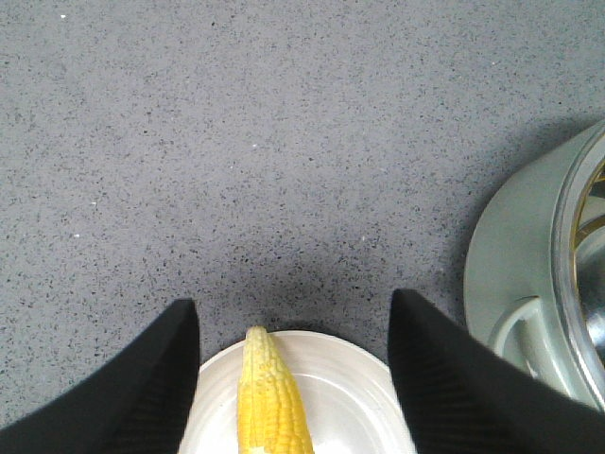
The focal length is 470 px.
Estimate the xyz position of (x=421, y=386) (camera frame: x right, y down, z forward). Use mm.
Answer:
(27, 38, 99)

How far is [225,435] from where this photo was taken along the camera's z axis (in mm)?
300

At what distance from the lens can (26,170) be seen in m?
0.350

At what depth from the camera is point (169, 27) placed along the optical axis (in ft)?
1.283

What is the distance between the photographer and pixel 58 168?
35.2 cm

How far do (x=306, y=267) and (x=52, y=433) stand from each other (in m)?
0.279

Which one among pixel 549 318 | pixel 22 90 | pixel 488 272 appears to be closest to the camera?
pixel 549 318

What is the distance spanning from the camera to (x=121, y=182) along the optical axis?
0.350 meters

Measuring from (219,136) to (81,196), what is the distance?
0.111 m

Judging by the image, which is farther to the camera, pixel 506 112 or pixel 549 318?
pixel 506 112

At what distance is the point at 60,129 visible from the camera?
0.361m

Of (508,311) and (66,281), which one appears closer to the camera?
(508,311)

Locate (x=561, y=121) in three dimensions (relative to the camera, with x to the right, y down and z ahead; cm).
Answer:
(21.7, -6.8, 38.1)

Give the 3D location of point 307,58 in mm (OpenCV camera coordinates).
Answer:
(13, -122, 388)

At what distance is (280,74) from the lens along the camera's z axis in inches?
15.08

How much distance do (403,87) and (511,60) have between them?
97 millimetres

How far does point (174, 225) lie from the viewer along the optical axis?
345 mm

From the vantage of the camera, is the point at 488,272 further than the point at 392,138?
No

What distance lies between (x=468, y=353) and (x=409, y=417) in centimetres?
2.8

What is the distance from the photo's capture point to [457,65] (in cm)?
39.3

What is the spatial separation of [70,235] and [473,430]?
323 millimetres

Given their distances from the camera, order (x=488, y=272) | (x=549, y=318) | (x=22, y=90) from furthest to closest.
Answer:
(x=22, y=90)
(x=488, y=272)
(x=549, y=318)

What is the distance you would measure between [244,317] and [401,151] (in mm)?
175
